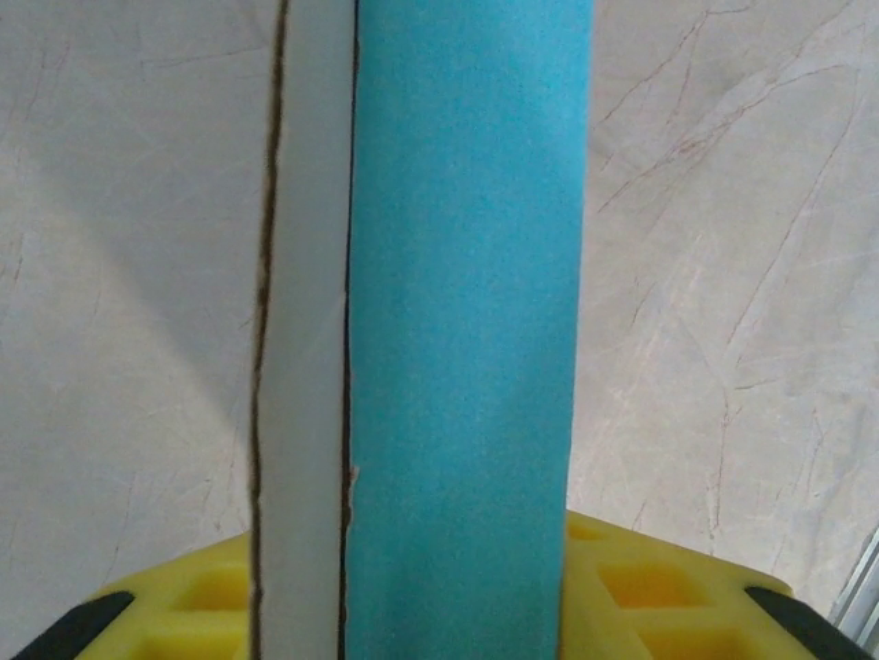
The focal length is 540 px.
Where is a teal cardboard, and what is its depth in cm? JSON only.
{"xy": [471, 110], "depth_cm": 5.6}
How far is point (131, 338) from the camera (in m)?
0.18
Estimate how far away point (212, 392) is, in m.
0.19
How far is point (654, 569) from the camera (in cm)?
7.0
